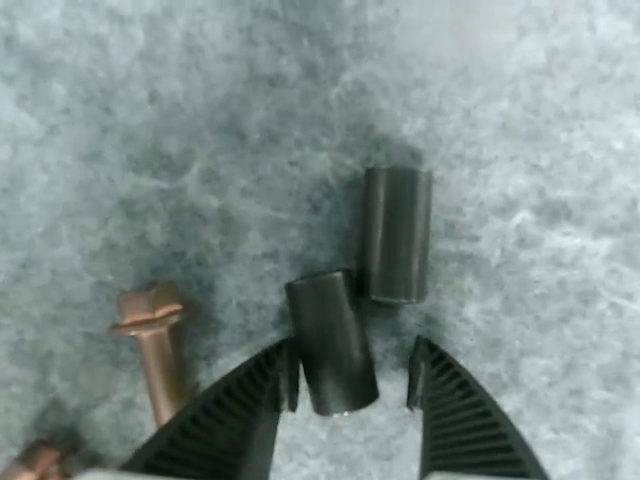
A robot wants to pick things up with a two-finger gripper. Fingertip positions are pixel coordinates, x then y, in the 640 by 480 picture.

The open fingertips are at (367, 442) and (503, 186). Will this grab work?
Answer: No

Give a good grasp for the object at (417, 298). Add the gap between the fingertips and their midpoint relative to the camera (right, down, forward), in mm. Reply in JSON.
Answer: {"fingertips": [[293, 418], [438, 143]], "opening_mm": 88, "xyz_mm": [9, 12, 127]}

